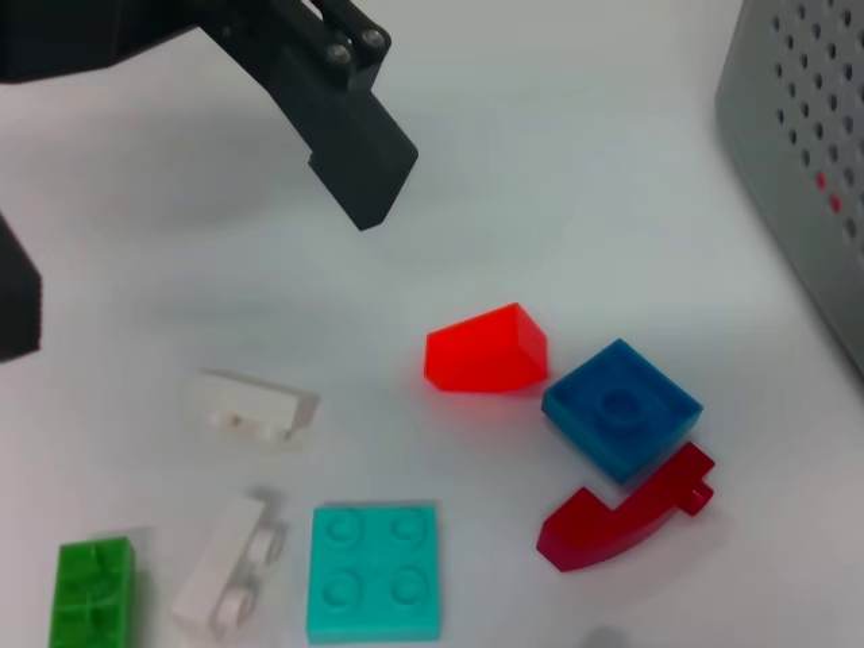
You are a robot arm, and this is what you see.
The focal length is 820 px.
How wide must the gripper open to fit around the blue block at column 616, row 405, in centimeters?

3.3

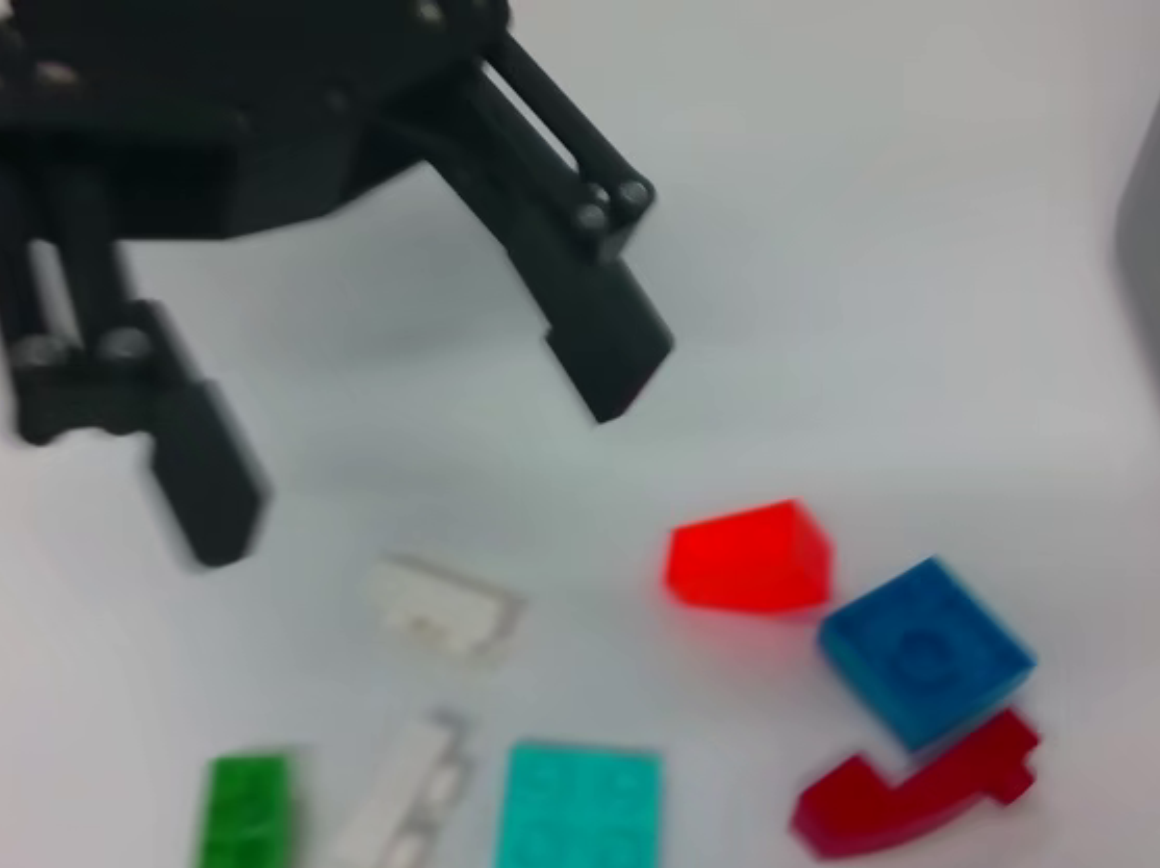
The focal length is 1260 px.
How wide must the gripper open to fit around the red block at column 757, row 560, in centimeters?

2.2

